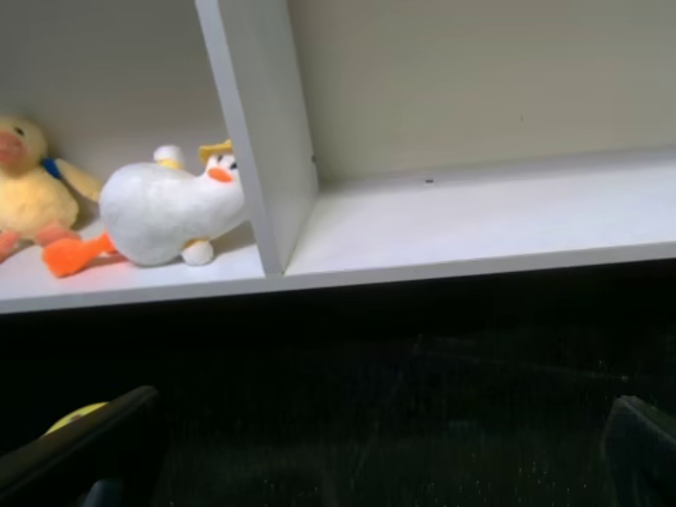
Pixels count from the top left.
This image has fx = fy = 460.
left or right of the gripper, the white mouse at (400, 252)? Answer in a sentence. The camera can't see the white mouse from here.
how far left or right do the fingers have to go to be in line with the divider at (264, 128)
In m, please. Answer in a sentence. That's 0.083 m to the left.
